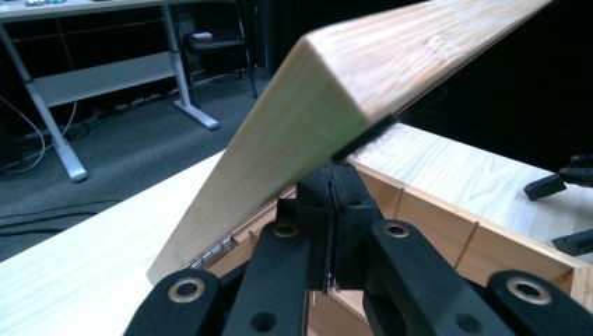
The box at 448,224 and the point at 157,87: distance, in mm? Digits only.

2485

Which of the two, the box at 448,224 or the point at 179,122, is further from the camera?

point at 179,122

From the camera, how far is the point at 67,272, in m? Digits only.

0.309

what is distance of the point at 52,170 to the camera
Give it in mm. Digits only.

1563

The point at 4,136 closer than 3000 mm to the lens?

Yes

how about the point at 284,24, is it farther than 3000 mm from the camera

No

